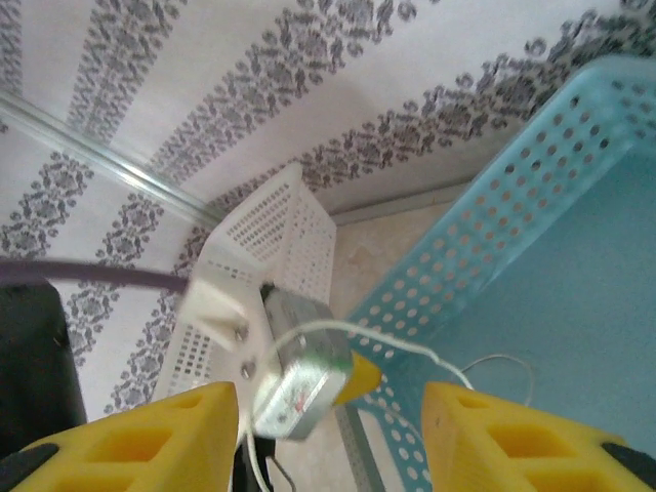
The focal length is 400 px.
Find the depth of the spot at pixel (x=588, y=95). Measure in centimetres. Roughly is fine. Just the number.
27

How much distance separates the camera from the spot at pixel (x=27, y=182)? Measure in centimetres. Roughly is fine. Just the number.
65

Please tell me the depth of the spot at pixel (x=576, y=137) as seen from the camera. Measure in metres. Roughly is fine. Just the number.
0.29

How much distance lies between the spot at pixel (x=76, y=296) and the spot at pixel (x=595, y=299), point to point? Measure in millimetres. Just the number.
742

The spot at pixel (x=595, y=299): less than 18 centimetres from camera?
Nope.

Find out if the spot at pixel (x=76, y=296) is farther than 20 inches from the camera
Yep.

